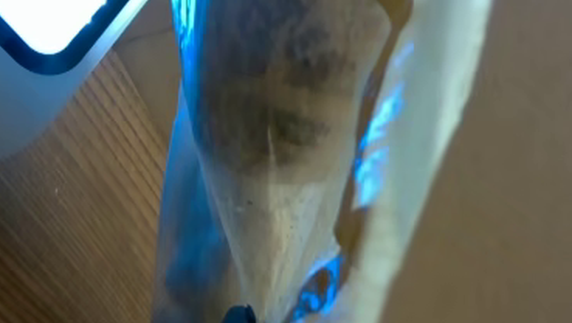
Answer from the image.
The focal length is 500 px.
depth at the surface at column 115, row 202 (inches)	10.5
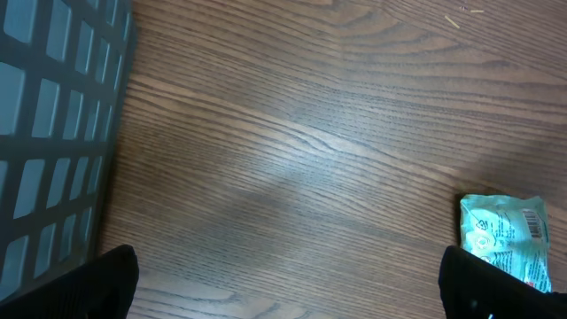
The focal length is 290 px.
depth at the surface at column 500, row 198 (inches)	10.7
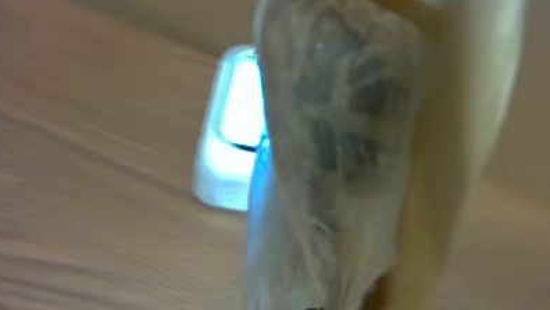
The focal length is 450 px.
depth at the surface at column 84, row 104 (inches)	17.5
